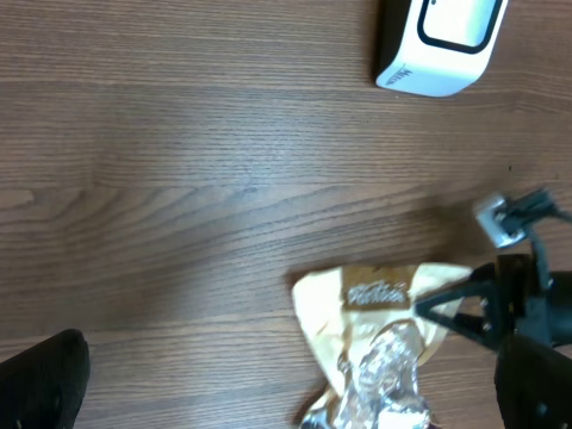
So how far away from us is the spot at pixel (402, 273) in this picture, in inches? approx. 15.8 inches
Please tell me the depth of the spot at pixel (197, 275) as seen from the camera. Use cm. approx. 35.5 centimetres
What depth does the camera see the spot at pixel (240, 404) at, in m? approx. 0.371 metres
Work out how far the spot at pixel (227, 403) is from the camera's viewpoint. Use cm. approx. 36.8 centimetres
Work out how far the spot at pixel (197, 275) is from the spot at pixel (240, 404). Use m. approx. 0.133 metres
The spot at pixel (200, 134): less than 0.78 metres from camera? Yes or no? yes
